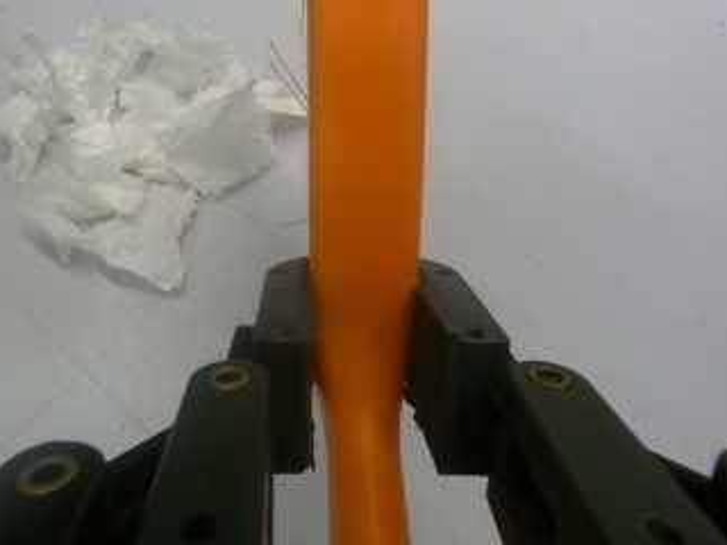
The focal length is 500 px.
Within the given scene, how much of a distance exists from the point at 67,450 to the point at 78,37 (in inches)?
11.65

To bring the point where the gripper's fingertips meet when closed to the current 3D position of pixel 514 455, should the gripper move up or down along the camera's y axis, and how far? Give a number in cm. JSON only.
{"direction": "down", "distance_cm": 2.0}

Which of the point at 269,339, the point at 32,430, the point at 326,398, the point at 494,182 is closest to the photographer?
the point at 269,339

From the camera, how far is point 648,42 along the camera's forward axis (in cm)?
29.0

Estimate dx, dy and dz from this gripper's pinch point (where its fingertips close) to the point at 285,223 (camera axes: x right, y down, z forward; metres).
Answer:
(-0.033, -0.028, 0.104)

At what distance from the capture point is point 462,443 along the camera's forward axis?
8.0 cm

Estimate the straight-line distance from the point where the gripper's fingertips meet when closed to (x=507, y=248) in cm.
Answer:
12.3

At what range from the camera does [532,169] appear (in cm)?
23.9

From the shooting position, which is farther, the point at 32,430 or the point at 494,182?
the point at 494,182

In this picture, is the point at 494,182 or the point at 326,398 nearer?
the point at 326,398

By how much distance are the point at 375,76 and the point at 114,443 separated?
154 millimetres

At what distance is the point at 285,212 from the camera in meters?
0.219

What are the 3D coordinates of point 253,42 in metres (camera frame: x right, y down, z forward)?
(-0.064, -0.134, 0.280)

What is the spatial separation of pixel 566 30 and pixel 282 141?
0.179m

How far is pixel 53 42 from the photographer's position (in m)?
0.279

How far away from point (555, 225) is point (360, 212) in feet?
0.518

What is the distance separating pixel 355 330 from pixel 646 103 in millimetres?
243

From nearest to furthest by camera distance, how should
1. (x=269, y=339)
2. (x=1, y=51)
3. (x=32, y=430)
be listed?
1. (x=269, y=339)
2. (x=32, y=430)
3. (x=1, y=51)

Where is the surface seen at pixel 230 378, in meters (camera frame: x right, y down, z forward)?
(-0.020, 0.016, 0.072)

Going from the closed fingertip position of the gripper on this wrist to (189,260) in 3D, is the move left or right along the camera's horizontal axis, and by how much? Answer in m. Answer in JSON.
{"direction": "left", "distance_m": 0.072}

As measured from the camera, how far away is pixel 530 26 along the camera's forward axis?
11.59 inches

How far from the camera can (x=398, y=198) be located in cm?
9.1

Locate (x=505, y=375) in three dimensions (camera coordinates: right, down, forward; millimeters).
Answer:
(21, 15, 76)

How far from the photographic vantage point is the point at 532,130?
0.252 m

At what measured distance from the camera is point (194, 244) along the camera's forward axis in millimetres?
210

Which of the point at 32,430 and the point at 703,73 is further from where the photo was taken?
the point at 703,73

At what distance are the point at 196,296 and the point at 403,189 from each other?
133 millimetres
